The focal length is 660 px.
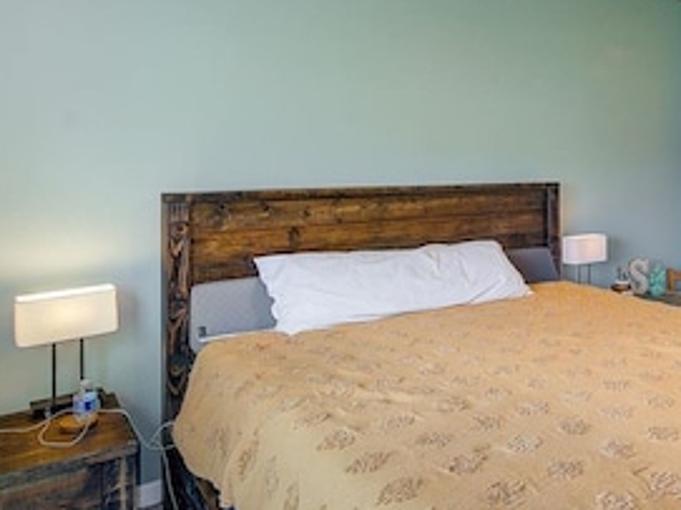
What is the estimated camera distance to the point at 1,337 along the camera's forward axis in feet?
9.14

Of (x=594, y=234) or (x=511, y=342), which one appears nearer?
(x=511, y=342)

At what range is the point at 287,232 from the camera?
126 inches

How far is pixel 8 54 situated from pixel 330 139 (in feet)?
4.18

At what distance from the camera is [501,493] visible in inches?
53.5

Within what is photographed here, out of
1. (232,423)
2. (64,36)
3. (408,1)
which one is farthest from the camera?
(408,1)

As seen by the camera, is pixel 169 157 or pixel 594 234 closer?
pixel 169 157

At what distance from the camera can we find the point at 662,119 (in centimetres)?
423

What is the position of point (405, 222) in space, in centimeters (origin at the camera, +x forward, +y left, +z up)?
(342, -36, 17)

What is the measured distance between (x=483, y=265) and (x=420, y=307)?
456 mm

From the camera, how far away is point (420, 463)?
154cm

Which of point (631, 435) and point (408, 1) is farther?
point (408, 1)

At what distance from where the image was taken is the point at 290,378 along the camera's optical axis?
2.22m

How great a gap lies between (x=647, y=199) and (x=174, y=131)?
3.06m

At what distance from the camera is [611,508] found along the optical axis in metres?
1.25

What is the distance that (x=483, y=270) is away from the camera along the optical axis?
10.4 ft

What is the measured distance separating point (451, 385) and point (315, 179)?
1.51 metres

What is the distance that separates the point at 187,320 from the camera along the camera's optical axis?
301 cm

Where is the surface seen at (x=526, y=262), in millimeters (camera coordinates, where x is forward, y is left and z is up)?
(3680, -1075, -46)

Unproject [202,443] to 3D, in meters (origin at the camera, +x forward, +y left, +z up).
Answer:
(2.44, 0.41, -0.59)

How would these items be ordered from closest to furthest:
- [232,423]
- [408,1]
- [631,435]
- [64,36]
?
[631,435] → [232,423] → [64,36] → [408,1]

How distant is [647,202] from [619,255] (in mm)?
449

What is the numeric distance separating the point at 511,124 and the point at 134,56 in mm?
1982
